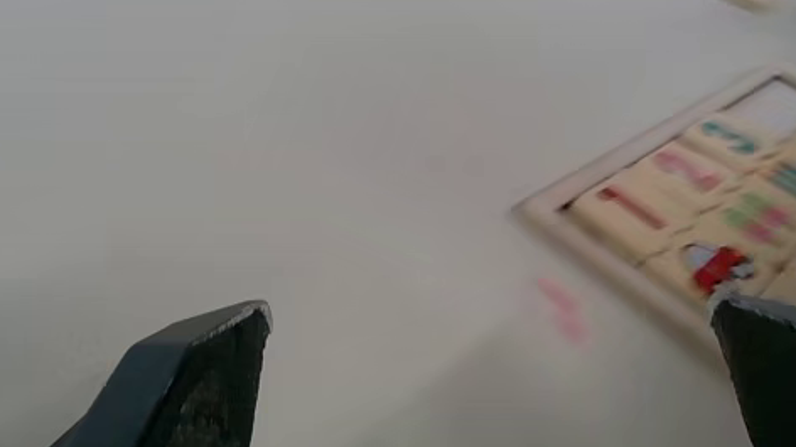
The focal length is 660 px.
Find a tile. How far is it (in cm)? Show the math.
Pixel: (619, 210)
Opposite edges: (594, 187), (666, 242)
Size in pixels = √((666 − 594)² + (242 − 187)²) = 91 px
Actual size ≈ 2.8 cm
Depth = focal length × actual size ÷ size in pixels = 660 × 2.8 ÷ 91 = 20.3 cm
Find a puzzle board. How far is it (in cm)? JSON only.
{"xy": [776, 188], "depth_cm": 22.7}
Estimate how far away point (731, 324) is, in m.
0.097
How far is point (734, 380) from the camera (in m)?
0.097
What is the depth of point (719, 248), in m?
0.194
